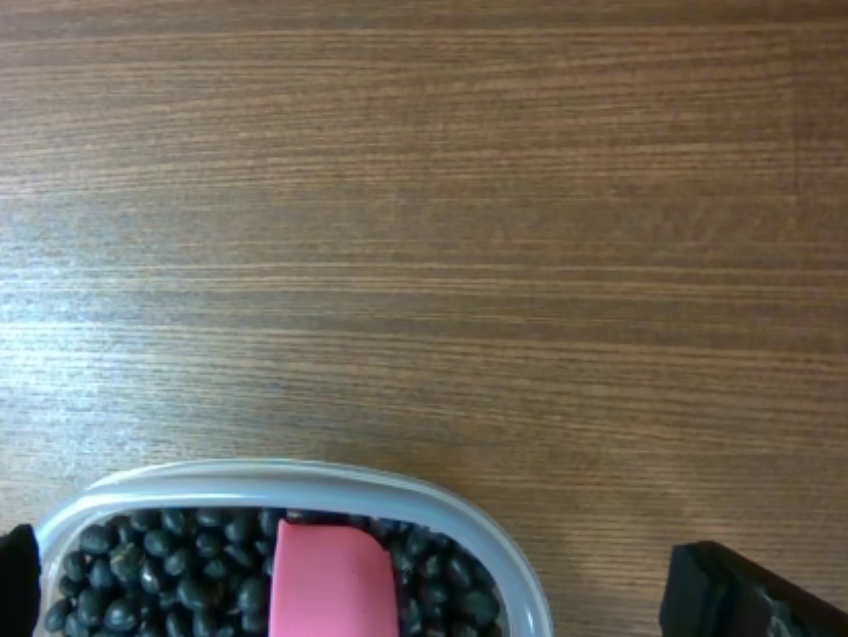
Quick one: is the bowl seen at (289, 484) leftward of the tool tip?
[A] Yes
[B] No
A
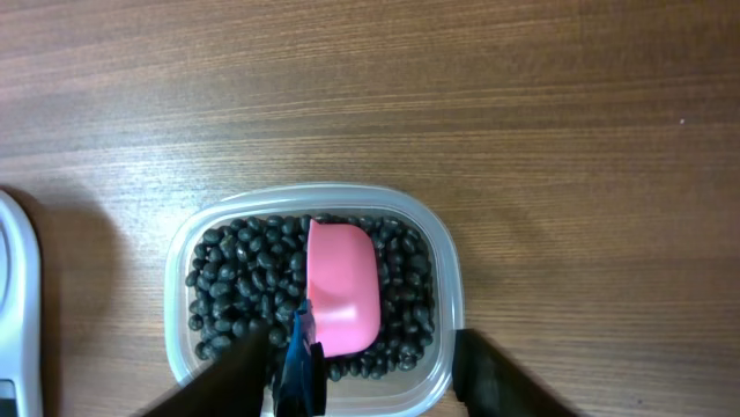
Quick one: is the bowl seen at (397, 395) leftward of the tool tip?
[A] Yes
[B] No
B
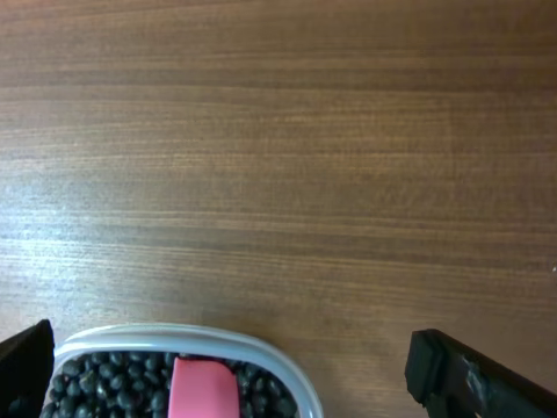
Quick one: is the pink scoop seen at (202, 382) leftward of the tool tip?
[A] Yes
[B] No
A
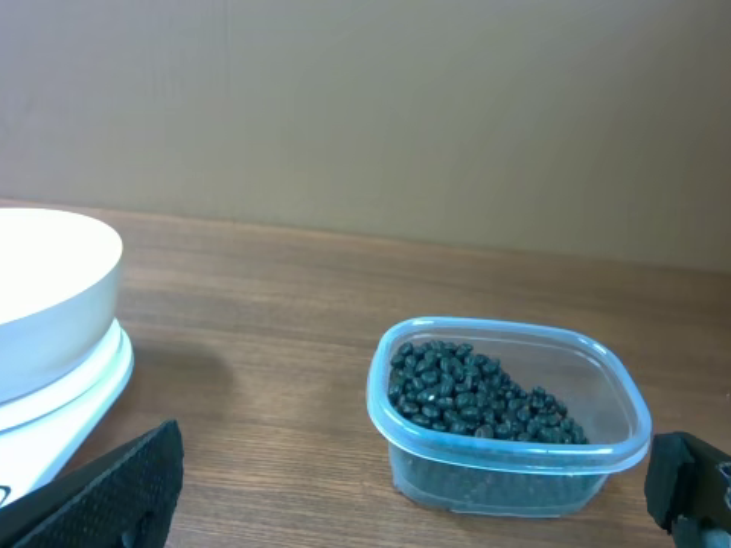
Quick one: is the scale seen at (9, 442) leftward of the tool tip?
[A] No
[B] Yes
B
